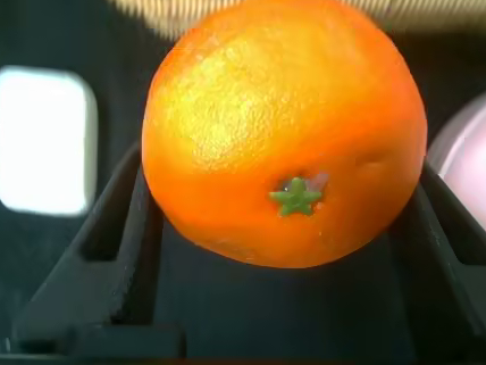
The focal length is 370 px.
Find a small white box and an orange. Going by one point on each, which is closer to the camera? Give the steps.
Small white box: pixel (43, 99), depth ≈ 22.5 cm
Orange: pixel (285, 107), depth ≈ 7.9 cm
Comparison: 7.9 < 22.5
Answer: orange
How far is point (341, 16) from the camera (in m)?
0.090
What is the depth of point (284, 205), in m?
0.088
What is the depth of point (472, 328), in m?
0.071
